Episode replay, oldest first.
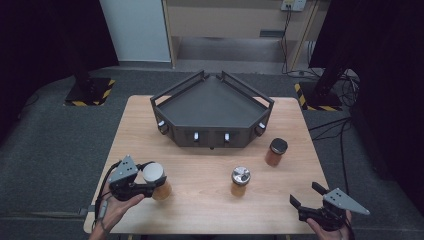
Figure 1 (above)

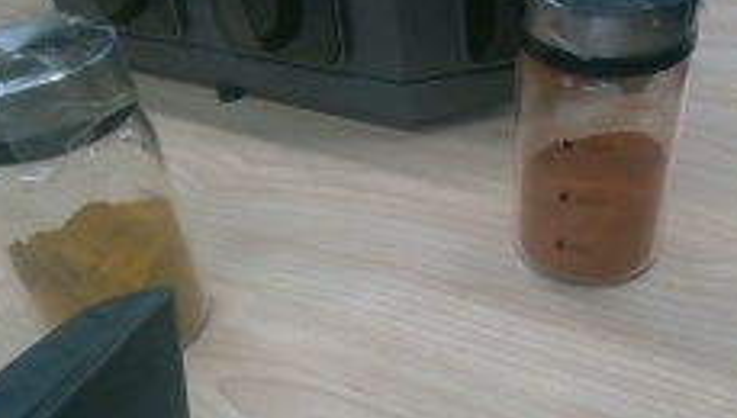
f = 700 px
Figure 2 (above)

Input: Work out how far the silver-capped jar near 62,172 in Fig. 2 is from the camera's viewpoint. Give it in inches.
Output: About 8.1 inches
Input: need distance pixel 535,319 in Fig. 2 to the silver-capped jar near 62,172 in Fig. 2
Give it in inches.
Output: About 6.2 inches
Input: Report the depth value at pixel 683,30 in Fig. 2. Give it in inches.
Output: About 7.9 inches
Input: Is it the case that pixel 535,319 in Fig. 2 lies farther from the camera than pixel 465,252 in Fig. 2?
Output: Nope
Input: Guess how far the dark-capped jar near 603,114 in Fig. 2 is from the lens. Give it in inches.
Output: About 8.4 inches
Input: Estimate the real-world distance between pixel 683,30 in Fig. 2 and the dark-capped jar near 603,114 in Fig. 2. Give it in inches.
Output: About 1.3 inches
